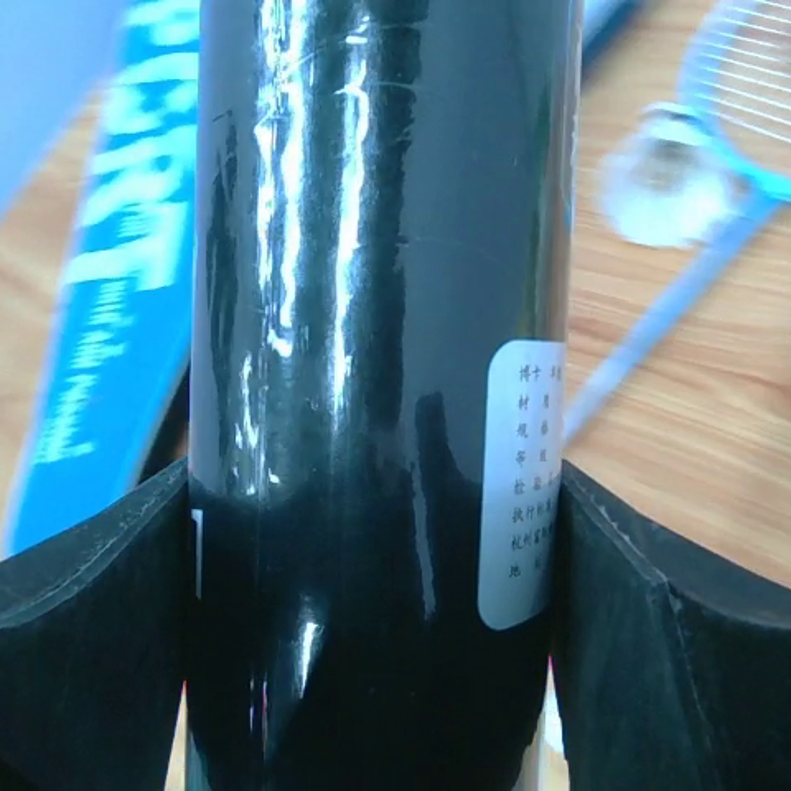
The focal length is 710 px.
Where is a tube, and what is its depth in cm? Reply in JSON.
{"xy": [389, 107], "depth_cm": 9.5}
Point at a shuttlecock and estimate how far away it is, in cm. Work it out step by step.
Pixel: (671, 188)
Edges: (616, 230), (707, 145)
Apparent size = sqrt((707 - 616)**2 + (230 - 145)**2) = 125 px
True size ~ 6.1 cm
Depth = focal length * true size / apparent size = 710 * 6.1 / 125 = 34.6 cm
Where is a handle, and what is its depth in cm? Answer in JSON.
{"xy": [676, 300], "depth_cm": 36.9}
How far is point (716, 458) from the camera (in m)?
0.329
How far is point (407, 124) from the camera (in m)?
0.095
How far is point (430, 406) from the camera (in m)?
0.097
